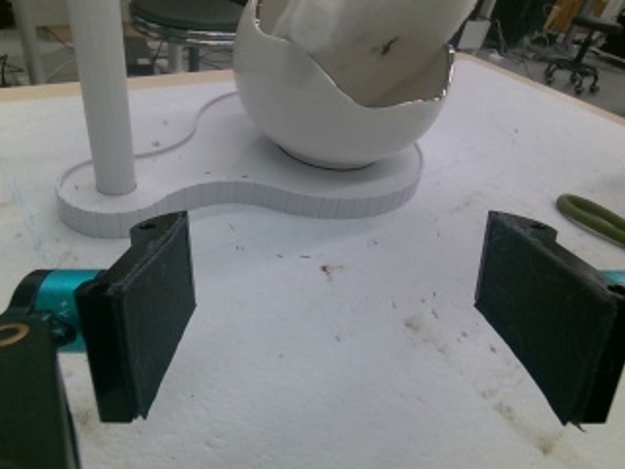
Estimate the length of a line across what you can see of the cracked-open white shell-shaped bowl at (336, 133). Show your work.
Real size ≈ 12.0 cm
Edges: (236, 65), (433, 121)
Size in the image = √((433 - 236)² + (121 - 65)²) = 205 px
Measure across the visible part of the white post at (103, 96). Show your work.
Real size ≈ 1.9 cm
Edges: (83, 99), (126, 93)
Size in the image = √((126 - 83)² + (99 - 93)²) = 43 px
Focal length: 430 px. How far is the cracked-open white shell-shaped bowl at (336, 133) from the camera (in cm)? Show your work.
Depth = focal length × real size / size in the image = 430 × 12.0 / 205 = 25.2 cm
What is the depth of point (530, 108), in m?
0.49
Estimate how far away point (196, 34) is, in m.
0.98
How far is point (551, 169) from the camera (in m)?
0.37
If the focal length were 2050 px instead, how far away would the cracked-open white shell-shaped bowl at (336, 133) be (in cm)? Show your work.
Depth = focal length × real size / size in the image = 2050 × 12.0 / 205 = 120.0 cm
